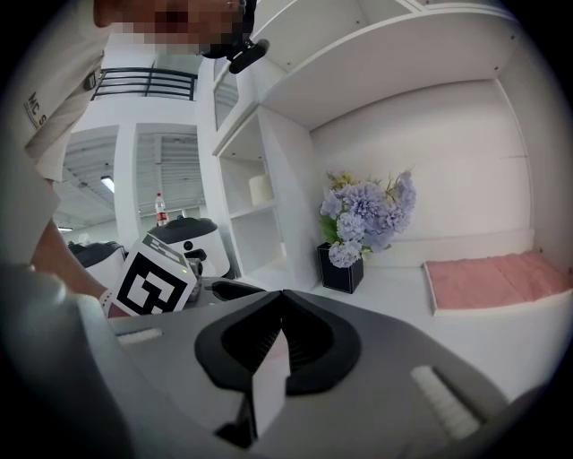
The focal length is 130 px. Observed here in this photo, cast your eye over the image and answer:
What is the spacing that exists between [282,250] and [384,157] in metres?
0.571

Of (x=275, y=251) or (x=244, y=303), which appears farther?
(x=275, y=251)

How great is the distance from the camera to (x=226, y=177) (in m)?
0.493

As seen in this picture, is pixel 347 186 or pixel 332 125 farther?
pixel 332 125

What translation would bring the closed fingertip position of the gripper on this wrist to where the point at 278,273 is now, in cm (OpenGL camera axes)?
(-2.0, -12.6, -39.3)

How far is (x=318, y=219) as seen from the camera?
1.354 ft

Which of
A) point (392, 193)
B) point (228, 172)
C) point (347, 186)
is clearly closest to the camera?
point (392, 193)

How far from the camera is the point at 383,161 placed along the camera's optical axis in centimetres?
33.2

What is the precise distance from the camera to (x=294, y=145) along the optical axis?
362 millimetres

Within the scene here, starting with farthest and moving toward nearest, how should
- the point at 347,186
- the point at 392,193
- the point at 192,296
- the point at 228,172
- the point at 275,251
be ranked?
1. the point at 275,251
2. the point at 228,172
3. the point at 347,186
4. the point at 392,193
5. the point at 192,296

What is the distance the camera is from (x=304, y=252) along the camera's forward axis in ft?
1.146

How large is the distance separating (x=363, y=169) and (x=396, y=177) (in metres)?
0.102

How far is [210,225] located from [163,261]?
35.56 inches

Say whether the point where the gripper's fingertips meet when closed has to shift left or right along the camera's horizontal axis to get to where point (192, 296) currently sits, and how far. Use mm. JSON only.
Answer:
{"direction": "left", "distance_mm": 92}

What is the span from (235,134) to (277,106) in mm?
166

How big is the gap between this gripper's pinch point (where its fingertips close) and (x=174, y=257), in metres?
0.114

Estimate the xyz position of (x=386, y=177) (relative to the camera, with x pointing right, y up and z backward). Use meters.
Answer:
(0.302, 0.150, -0.338)

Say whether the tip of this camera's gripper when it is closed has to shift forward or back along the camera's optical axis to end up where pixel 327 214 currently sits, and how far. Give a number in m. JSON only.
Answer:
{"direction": "forward", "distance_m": 0.146}

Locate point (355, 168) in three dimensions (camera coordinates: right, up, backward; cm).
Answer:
(22.9, 19.3, -39.4)

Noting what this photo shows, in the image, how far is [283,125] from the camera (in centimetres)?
34.0

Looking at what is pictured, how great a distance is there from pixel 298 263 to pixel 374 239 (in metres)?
0.190

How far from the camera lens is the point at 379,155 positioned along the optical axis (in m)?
0.336

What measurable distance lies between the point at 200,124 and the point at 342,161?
6.013ft

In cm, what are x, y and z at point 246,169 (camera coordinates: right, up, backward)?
(-17.4, 25.4, -56.2)

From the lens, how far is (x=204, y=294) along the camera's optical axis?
14.2cm

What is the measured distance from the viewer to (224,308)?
0.073m

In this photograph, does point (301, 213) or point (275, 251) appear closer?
point (301, 213)
